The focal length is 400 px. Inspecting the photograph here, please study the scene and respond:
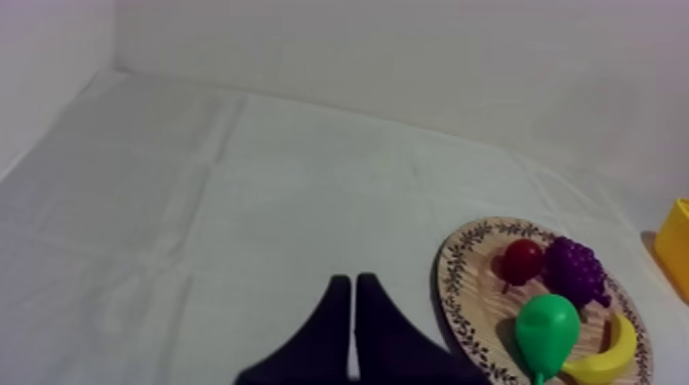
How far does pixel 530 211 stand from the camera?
58.1 centimetres

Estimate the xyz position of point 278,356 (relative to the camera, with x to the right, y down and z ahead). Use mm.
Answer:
(-13, 31, 71)

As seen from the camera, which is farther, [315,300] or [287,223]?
[287,223]

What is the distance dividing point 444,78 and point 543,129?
25.0cm

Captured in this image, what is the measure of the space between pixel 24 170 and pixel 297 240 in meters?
0.348

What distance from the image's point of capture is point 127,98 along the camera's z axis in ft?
1.789

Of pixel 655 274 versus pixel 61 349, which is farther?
pixel 655 274

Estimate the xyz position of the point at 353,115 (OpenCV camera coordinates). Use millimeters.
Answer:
(15, -141, 683)

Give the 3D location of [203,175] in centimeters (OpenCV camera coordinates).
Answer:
(-16.6, -2.4, 44.7)

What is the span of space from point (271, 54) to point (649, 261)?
30.75 inches

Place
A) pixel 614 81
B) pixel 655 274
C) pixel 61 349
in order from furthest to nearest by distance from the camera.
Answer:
pixel 614 81 → pixel 655 274 → pixel 61 349

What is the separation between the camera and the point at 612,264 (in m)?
0.532

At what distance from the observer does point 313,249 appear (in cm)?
40.1

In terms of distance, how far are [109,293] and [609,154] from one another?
3.190ft

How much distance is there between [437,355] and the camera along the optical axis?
72 mm

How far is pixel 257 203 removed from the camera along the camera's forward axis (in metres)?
0.435

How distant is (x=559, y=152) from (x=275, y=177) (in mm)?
615

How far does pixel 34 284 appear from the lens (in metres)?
0.261

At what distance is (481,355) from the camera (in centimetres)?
32.5

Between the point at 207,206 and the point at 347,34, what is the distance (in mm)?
380

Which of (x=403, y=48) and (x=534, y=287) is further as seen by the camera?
(x=403, y=48)

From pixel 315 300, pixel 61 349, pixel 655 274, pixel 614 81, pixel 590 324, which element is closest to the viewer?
pixel 61 349

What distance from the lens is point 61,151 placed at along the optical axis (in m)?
0.408
